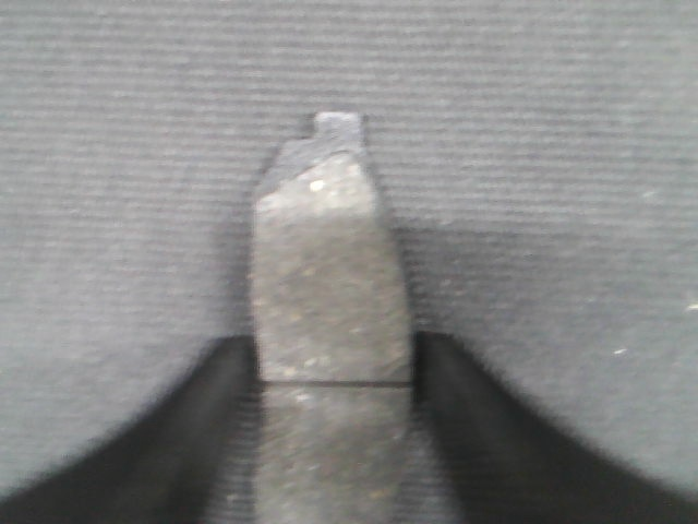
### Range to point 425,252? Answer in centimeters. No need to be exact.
13cm.

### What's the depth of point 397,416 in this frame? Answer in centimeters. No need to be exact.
12cm.

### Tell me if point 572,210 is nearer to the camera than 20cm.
Yes.

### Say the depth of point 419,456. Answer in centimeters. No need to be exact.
13cm.

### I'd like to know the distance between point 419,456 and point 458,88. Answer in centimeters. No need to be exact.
9cm.

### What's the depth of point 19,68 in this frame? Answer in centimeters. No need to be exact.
13cm.

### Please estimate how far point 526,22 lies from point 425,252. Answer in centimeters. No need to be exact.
6cm.

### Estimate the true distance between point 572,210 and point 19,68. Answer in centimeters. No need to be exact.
13cm.

